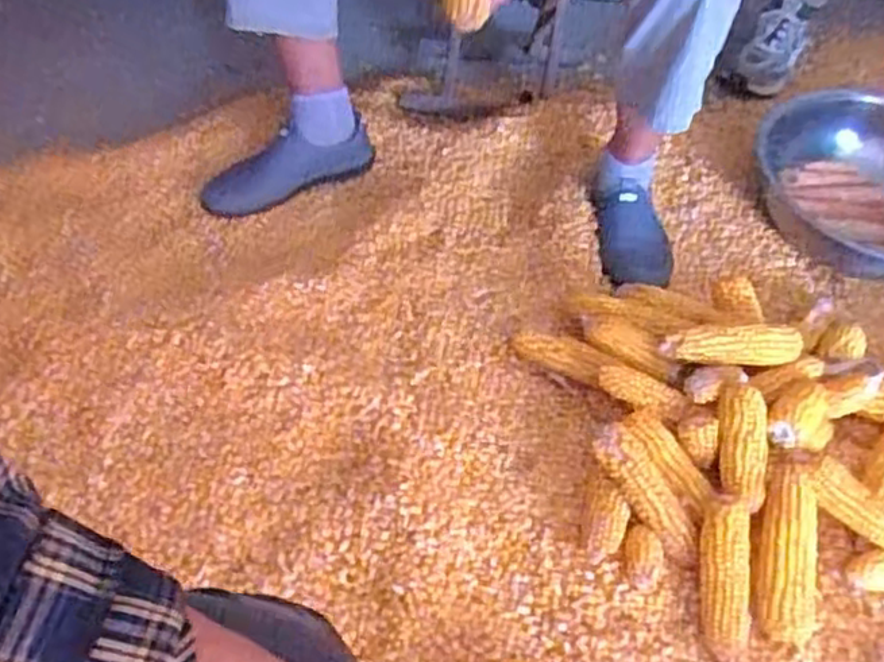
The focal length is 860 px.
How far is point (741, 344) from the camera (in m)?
0.965
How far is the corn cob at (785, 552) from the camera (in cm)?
84.7
